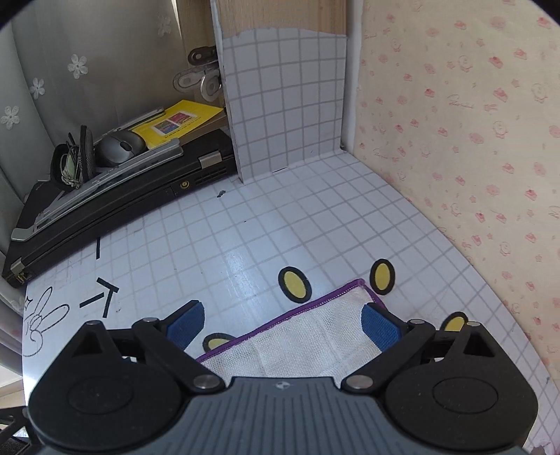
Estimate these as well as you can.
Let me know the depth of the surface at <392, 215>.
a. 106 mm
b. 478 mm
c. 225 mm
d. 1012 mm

c.

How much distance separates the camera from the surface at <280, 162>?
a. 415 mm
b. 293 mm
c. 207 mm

b.

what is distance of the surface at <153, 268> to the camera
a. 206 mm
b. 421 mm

a.

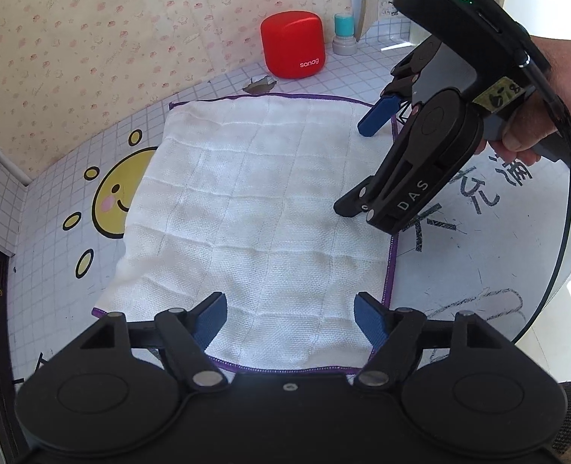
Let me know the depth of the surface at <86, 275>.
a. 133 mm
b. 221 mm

b.

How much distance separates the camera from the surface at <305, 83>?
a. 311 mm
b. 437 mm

a.

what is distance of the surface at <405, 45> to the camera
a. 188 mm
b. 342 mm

b.

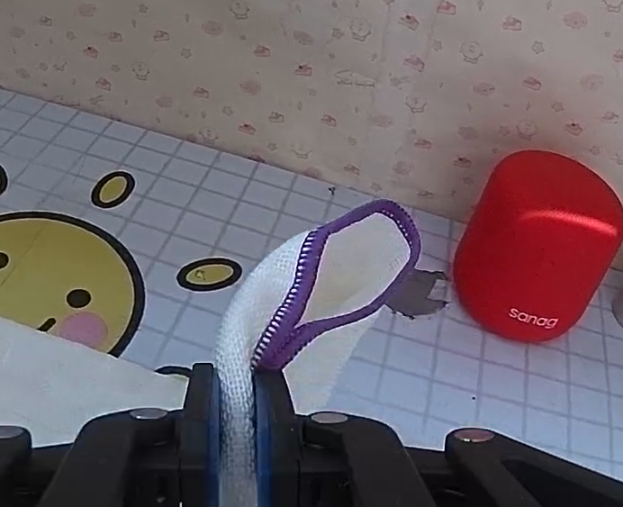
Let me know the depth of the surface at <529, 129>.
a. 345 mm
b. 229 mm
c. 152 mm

a.

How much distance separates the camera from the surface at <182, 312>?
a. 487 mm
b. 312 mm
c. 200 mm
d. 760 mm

b.

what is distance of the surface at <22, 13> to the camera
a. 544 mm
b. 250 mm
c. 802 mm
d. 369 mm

d.

